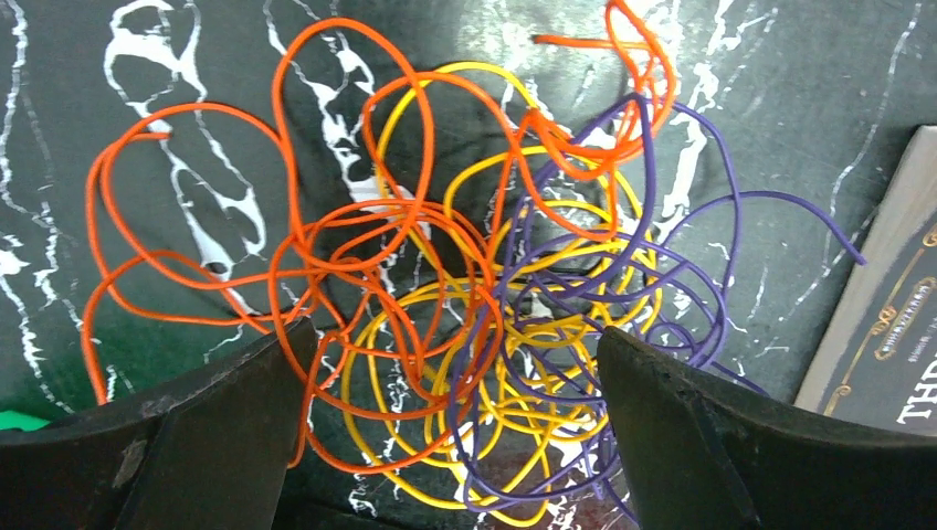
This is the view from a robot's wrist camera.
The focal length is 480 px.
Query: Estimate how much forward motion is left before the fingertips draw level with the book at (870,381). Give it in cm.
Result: 1cm.
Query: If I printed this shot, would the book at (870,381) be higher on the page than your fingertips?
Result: No.
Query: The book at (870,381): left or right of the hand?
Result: Right.
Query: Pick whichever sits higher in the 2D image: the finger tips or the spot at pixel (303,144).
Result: The spot at pixel (303,144).
